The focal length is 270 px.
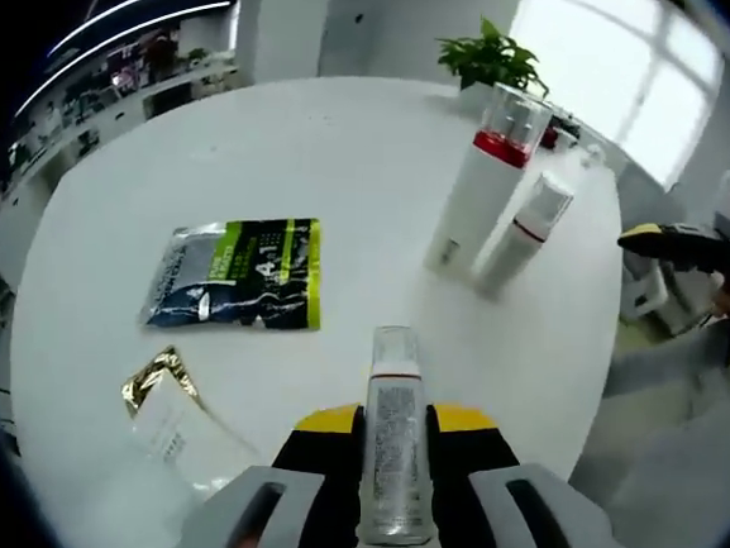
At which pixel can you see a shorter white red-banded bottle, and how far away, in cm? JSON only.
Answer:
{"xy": [523, 233], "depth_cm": 15.8}

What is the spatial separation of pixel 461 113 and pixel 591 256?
2.108 feet

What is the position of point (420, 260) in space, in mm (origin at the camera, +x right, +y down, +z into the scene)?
(51, -13, 241)

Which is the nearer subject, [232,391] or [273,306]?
[232,391]

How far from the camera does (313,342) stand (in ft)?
0.58

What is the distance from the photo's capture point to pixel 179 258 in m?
0.21

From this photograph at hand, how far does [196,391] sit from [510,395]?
224 mm

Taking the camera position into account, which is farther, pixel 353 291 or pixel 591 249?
pixel 591 249

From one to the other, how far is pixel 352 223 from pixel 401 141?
0.26 metres

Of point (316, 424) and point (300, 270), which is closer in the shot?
point (316, 424)

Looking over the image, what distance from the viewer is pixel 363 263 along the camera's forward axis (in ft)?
0.75

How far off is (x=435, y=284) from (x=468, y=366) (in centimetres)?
7.7

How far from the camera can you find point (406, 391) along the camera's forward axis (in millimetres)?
106

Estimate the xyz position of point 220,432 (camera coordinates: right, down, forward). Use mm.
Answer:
(-93, 96, 128)

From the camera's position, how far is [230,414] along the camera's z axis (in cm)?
13.7

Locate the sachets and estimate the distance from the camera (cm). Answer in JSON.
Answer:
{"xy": [237, 274], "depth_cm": 20.5}

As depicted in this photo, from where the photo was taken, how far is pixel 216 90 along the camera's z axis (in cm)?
207.9

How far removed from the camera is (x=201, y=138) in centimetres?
39.3

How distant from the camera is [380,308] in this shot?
20.3cm

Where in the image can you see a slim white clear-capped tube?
(395, 429)
